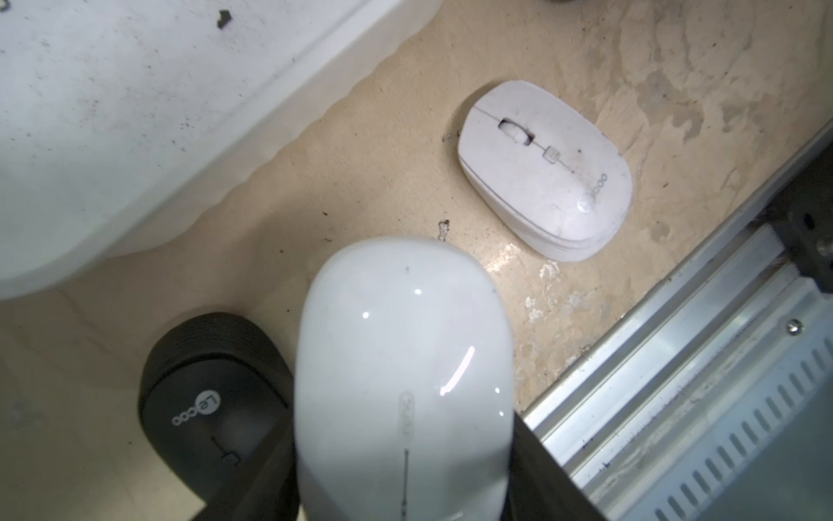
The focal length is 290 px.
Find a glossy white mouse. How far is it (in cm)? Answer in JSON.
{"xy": [402, 361], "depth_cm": 7.4}
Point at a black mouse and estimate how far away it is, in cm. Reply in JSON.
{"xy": [211, 396], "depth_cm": 12.0}
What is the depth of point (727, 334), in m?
0.18
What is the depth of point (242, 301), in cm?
14.7
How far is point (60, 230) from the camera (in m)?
0.13
